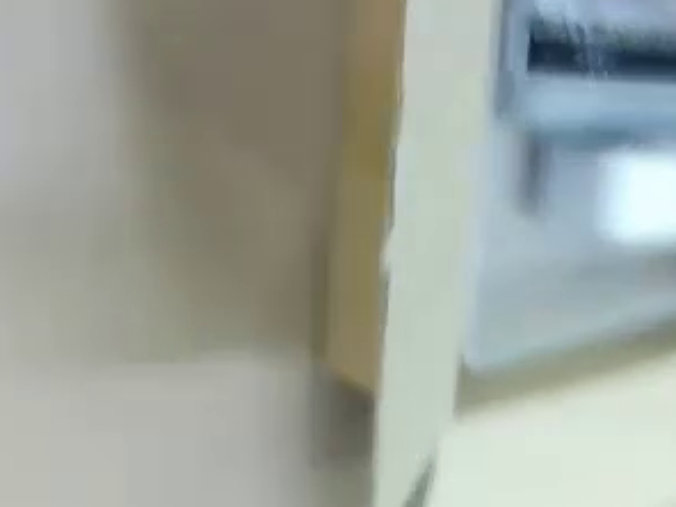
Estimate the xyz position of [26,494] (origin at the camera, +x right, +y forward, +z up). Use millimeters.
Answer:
(-149, 361, -108)

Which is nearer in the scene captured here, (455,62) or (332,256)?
(455,62)

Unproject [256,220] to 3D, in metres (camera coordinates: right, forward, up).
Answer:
(-0.040, 0.404, 0.017)

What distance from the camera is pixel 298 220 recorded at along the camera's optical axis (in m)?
0.417

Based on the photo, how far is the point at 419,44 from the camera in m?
0.284

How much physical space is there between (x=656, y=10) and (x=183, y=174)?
0.883ft

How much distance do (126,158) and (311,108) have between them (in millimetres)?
98

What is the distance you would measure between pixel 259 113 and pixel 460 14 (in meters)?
0.127

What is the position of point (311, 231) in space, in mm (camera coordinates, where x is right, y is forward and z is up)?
(-14, 424, 11)

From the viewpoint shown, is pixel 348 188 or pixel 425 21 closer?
pixel 425 21

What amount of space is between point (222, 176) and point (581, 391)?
216 millimetres

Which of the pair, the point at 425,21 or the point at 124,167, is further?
the point at 124,167

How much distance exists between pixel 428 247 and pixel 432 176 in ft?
0.090

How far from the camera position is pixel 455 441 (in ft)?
1.235

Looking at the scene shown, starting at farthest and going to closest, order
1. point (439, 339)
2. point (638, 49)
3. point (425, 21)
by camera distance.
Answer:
point (638, 49)
point (439, 339)
point (425, 21)

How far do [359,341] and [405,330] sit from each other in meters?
0.092

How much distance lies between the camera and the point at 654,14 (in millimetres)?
426

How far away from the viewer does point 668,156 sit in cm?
46.4

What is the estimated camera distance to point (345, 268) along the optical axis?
1.385 feet

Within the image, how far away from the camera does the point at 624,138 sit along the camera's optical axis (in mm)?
439

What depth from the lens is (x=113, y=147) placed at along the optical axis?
0.355 metres

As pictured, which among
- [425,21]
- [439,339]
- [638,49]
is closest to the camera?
[425,21]

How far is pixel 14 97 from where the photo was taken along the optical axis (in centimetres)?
32.5
